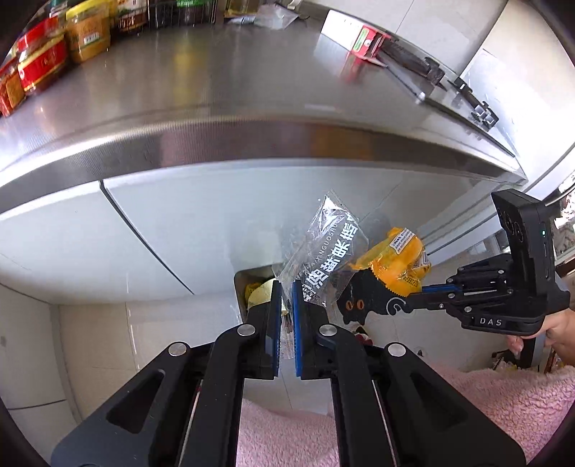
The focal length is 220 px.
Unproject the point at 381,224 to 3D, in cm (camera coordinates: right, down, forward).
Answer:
(21.4, -1.7, 47.3)

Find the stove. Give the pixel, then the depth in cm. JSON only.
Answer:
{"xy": [431, 75], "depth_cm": 30.6}

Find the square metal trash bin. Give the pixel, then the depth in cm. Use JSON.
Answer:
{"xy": [241, 287], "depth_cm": 55.0}

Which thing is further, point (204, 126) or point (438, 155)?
point (438, 155)

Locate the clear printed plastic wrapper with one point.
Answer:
[325, 251]

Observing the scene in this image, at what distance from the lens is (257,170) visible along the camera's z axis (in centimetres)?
20.5

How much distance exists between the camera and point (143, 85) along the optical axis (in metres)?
0.120

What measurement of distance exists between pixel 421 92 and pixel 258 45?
0.775ft

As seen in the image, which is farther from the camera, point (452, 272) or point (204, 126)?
point (452, 272)

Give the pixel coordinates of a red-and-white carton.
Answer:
(355,35)

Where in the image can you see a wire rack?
[179,14]

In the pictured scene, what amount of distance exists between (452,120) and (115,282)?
0.802m

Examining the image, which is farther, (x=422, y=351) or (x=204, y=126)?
(x=422, y=351)

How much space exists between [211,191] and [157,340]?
2.567 feet

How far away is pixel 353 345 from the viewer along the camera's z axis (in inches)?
2.70

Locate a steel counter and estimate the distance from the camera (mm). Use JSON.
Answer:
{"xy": [201, 89], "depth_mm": 128}

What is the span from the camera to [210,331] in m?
0.749

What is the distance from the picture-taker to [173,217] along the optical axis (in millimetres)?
240

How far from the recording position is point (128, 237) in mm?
256

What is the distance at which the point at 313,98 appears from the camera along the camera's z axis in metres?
0.150

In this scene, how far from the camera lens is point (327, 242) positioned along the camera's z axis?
15.8cm

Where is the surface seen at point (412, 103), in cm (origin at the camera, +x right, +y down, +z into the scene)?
(16.2, -16.6, 21.8)

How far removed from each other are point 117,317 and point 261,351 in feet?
3.149
